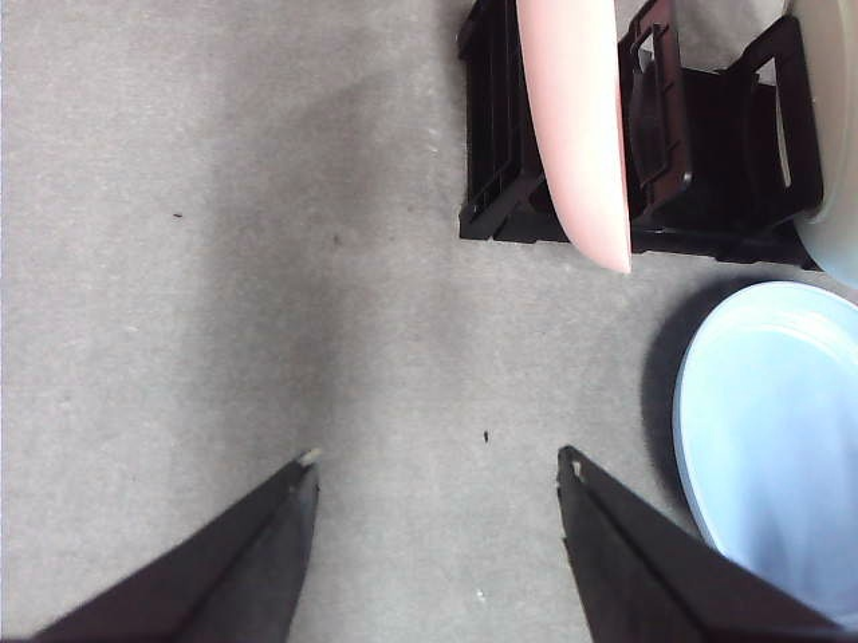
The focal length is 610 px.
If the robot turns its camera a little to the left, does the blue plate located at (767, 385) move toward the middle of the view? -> No.
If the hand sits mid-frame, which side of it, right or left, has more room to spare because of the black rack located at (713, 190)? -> Left.
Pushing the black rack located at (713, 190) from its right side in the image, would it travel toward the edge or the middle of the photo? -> The middle.
